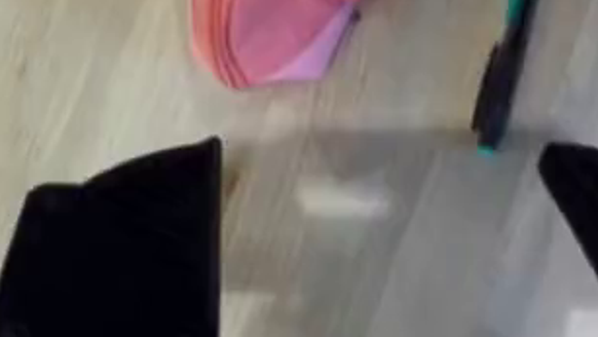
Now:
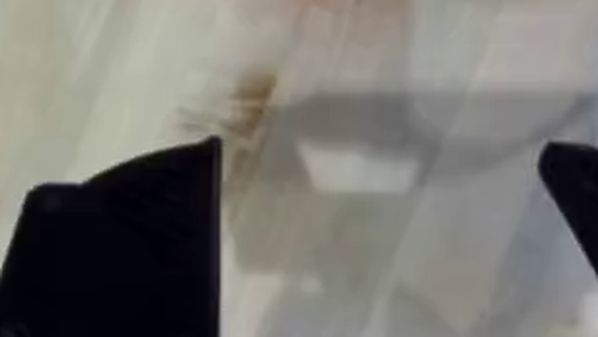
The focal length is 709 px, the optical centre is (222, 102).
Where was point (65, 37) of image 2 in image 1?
[30, 137]
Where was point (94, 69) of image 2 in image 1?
[59, 167]
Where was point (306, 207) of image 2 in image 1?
[273, 302]
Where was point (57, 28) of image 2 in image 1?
[22, 127]
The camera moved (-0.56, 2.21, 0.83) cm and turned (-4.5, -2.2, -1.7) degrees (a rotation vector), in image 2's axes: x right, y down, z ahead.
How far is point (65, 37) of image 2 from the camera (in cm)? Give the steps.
Match in image 1: (30, 137)
Lens distortion: small
With the camera's turn undone = (30, 137) rotated by (4.5, 2.2, 1.7) degrees = (59, 76)
Disparity in y = 76 - 37 = 39 px
Pixels from centre = 76 - 102 = -26 px
Depth = (focal length * move down - pixels from centre * move ahead) / disparity = (709 * 2.21 - (-26) * 0.83) / 39 = (1566.89 - (-21.58)) / 39 = 1588.47 / 39 = 40.7 cm
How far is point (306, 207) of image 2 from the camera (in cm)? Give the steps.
Match in image 1: (273, 302)
Lens distortion: small
With the camera's turn undone = (273, 302) rotated by (4.5, 2.2, 1.7) degrees = (294, 245)
Disparity in y = 245 - 207 = 38 px
Pixels from centre = 245 - 102 = 143 px
Depth = (focal length * move down - pixels from centre * move ahead) / disparity = (709 * 2.21 - 143 * 0.83) / 38 = (1566.89 - 118.69) / 38 = 1448.2 / 38 = 38.1 cm
